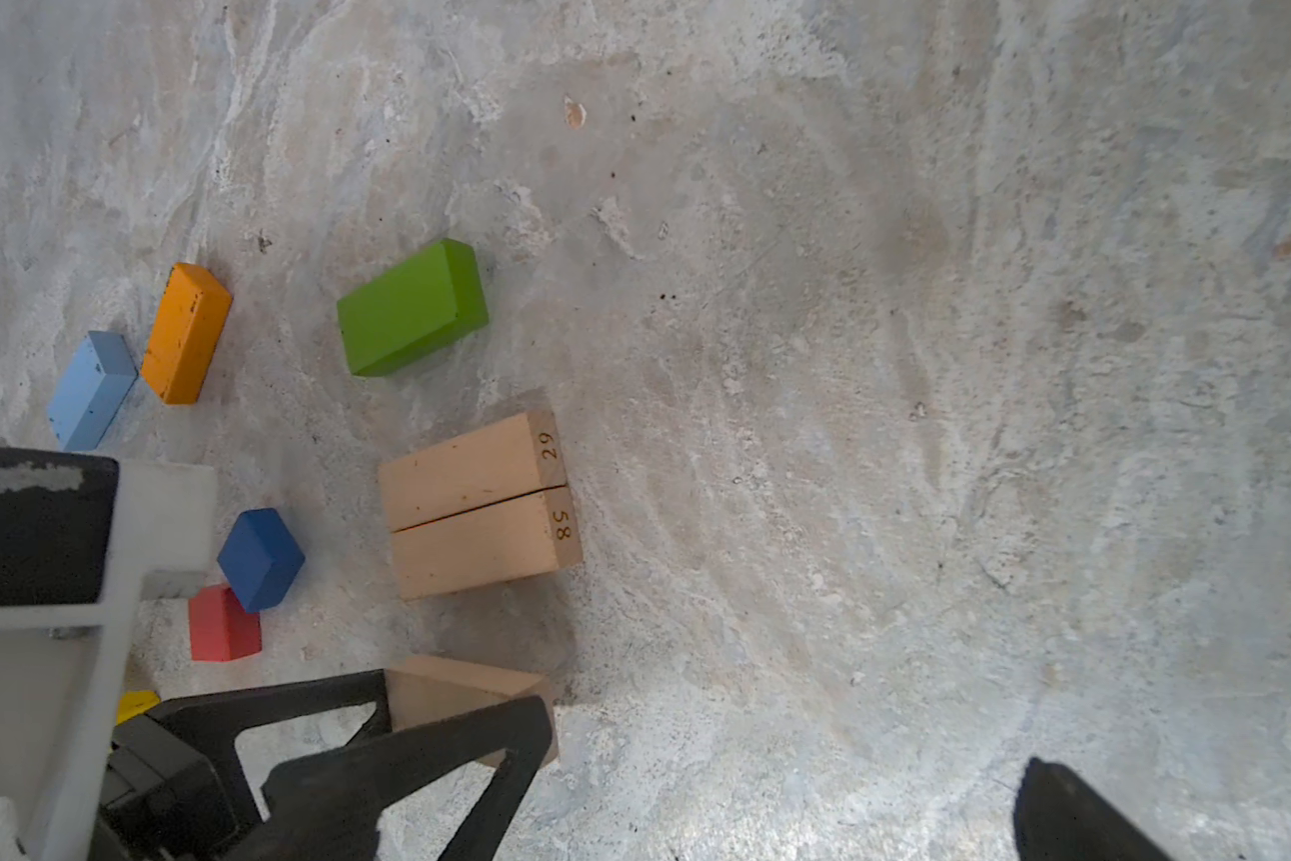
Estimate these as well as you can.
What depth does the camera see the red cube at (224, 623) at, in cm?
Looks like 29.9 cm.
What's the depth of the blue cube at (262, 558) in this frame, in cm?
Maybe 28.8 cm.
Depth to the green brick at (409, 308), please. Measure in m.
Around 0.247 m.
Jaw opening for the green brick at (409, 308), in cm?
roughly 3.3 cm
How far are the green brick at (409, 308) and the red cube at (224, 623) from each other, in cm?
It comes to 16.8 cm.
